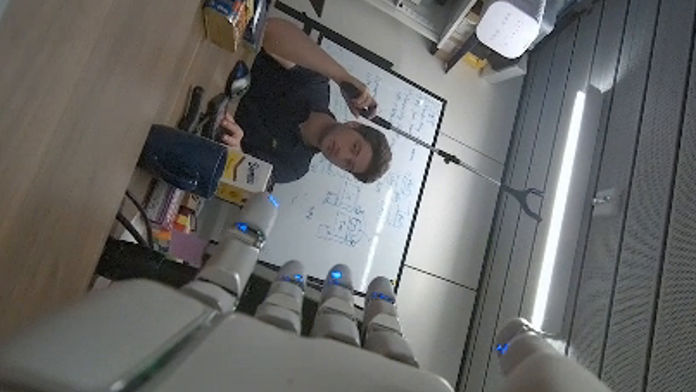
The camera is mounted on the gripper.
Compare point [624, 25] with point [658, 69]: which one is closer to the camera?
point [658, 69]
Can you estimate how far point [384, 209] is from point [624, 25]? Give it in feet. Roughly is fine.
5
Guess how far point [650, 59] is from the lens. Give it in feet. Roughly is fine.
5
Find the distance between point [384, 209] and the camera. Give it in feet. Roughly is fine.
7
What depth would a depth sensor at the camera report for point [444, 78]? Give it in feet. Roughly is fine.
8
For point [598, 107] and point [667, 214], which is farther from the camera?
point [598, 107]
